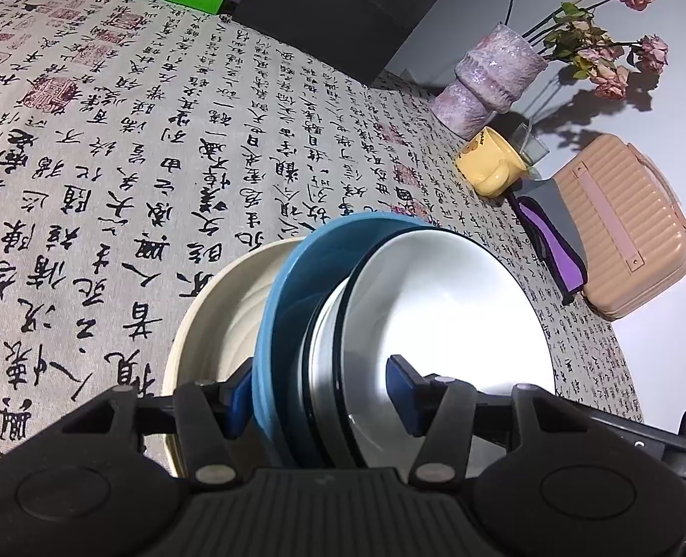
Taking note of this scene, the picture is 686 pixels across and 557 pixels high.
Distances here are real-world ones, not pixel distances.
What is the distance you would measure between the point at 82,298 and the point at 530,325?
0.225 m

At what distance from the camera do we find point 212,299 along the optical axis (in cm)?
16.5

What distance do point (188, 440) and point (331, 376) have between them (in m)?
0.052

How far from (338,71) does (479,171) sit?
10.70 inches

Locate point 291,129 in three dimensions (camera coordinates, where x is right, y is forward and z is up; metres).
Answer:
(-0.051, 0.357, 0.150)

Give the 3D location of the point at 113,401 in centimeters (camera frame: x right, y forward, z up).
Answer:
(-5.9, 8.0, -3.2)

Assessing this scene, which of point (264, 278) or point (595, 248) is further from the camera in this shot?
point (595, 248)

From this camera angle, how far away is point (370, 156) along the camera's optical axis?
41.0cm

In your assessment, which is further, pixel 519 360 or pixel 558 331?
pixel 558 331

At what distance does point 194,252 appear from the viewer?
218mm

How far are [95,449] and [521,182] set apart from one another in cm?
69.4

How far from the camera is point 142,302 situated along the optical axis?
18.1 centimetres

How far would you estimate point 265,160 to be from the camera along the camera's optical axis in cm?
30.6

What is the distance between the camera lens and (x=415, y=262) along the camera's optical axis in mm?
165

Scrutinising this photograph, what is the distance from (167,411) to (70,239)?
0.477 feet

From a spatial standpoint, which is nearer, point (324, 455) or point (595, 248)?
point (324, 455)

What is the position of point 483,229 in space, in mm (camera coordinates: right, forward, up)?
(189, 480, 65)

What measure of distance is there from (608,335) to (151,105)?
2.695ft

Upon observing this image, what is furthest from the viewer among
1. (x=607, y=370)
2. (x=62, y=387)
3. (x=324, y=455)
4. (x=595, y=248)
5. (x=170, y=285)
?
(x=595, y=248)

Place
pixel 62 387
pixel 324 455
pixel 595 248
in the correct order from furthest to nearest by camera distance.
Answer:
1. pixel 595 248
2. pixel 62 387
3. pixel 324 455

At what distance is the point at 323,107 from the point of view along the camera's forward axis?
0.427m

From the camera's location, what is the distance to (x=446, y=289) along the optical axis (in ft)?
0.574

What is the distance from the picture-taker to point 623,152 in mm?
545
